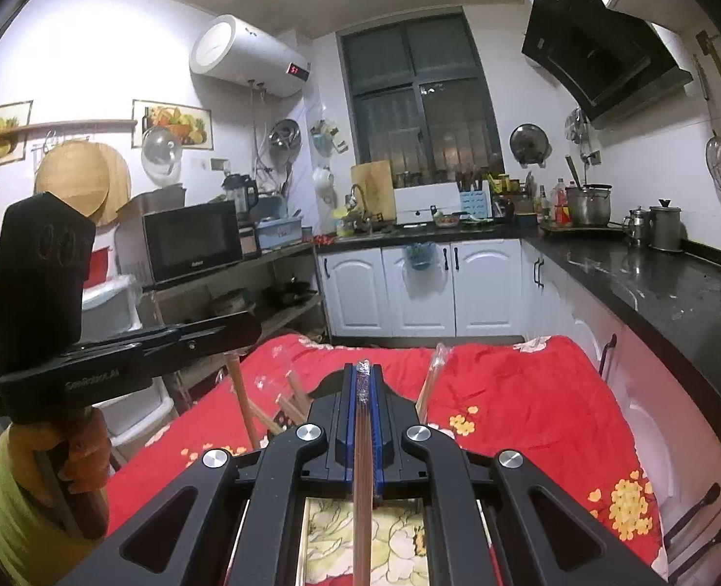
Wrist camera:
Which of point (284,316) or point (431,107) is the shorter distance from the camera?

point (284,316)

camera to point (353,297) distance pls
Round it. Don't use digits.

one hundred ninety-four centimetres

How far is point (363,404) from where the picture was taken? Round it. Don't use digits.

ten centimetres

